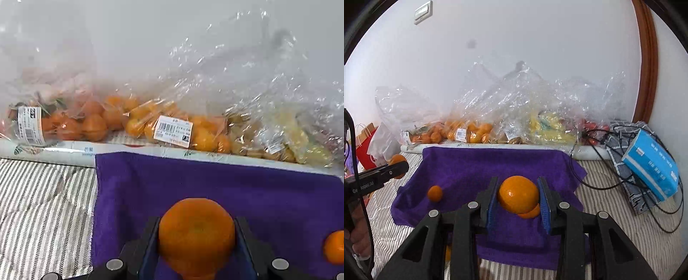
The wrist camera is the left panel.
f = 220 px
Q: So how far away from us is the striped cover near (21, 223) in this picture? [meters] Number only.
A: 0.201
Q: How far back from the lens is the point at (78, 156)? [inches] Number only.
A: 10.6
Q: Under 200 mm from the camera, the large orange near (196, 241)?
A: Yes.
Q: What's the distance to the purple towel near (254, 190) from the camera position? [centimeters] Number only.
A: 27.1
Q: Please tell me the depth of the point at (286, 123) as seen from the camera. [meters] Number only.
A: 0.322
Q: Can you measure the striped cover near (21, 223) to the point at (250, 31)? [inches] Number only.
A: 15.0
